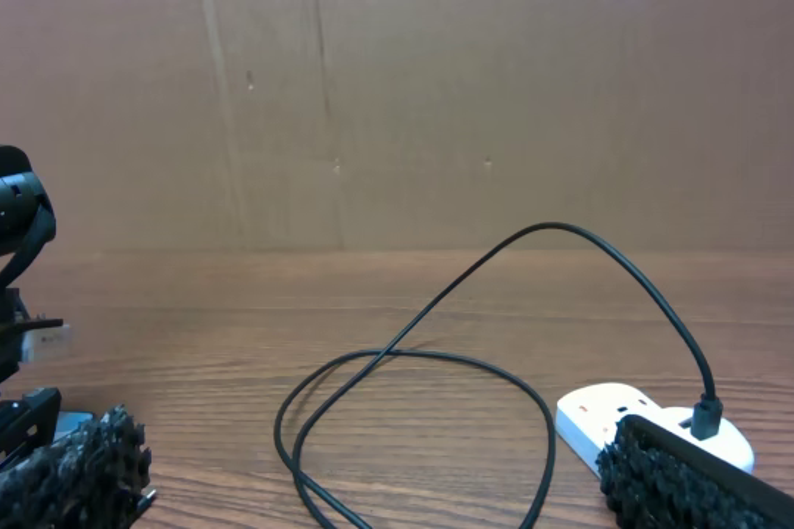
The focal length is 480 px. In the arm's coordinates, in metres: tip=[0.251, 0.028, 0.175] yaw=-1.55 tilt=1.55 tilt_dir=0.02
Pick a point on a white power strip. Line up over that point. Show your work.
White power strip: at (597, 404)
Spot straight below the gripper: below the image
Error right in the image ~ 0.130 m
Error up in the image ~ 0.173 m
Image right, in the arm's axes = (cos(yaw), sin(yaw)) = (cos(-1.55), sin(-1.55)) = (0.021, -1.000)
Image up, in the arm's axes = (-sin(yaw), cos(yaw)) = (1.000, 0.021)
Move = error right * image right + error up * image up = 0.130 * (0.021, -1.000) + 0.173 * (1.000, 0.021) = (0.176, -0.126) m
Goal = tip + move = (0.251, 0.028) + (0.176, -0.126) = (0.427, -0.098) m
Distance to move = sqrt(0.176**2 + (-0.126)**2) = 0.216 m
Lined up already (within 0.02 m)? 0.216 >= 0.02, so no
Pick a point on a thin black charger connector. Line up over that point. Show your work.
Thin black charger connector: at (707, 409)
Spot straight below the gripper: below the image
Error right in the image ~ 0.153 m
Error up in the image ~ 0.110 m
Image right, in the arm's axes = (cos(yaw), sin(yaw)) = (cos(-1.55), sin(-1.55)) = (0.021, -1.000)
Image up, in the arm's axes = (-sin(yaw), cos(yaw)) = (1.000, 0.021)
Move = error right * image right + error up * image up = 0.153 * (0.021, -1.000) + 0.110 * (1.000, 0.021) = (0.113, -0.151) m
Goal = tip + move = (0.251, 0.028) + (0.113, -0.151) = (0.364, -0.123) m
Distance to move = sqrt(0.113**2 + (-0.151)**2) = 0.189 m
Lined up already (within 0.02 m)? 0.189 >= 0.02, so no
